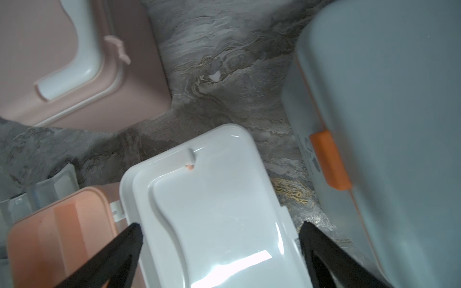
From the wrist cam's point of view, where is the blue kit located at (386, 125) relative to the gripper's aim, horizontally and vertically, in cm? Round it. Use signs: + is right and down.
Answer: (11, -5)
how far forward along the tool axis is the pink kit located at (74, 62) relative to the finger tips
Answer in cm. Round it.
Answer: 11
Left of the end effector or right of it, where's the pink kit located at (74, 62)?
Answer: left
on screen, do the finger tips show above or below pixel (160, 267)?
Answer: above
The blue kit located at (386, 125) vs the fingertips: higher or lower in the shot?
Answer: higher
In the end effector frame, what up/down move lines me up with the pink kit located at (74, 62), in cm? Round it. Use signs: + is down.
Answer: -8
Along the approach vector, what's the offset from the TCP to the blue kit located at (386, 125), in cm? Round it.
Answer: 4
